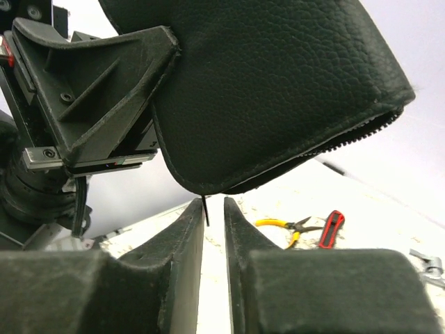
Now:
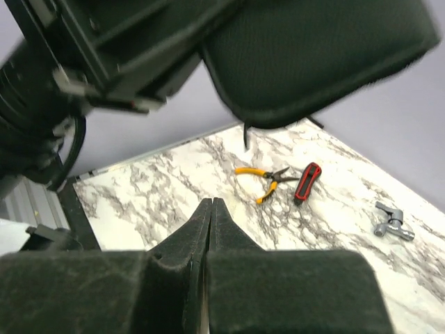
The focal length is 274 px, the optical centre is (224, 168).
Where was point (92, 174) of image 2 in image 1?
[118, 232]
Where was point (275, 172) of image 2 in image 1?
[297, 222]
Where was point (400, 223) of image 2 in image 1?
[441, 271]
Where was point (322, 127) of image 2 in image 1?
[343, 174]
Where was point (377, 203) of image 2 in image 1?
[412, 250]
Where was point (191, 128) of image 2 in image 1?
hidden
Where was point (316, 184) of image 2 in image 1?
[341, 232]
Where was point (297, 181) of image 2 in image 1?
[320, 231]
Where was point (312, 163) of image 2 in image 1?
[335, 211]
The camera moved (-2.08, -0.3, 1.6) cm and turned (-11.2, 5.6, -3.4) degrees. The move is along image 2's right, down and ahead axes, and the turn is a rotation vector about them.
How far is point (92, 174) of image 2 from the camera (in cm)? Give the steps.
Same point in image 1: (118, 232)
Lens distortion: small
Corrected for the turn = (118, 232) rotated by (11.2, -5.6, 3.4) degrees = (87, 172)
Shift in x = 87 - 92 = -5 px, too small to triangulate
Depth by eye ≈ 65.7 cm
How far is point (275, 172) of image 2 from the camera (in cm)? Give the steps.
Same point in image 1: (297, 222)
Lens distortion: small
Corrected for the turn = (297, 222) rotated by (11.2, -5.6, 3.4) degrees = (266, 170)
Shift in x = 266 - 275 = -9 px, too small to triangulate
Depth by eye ≈ 69.9 cm
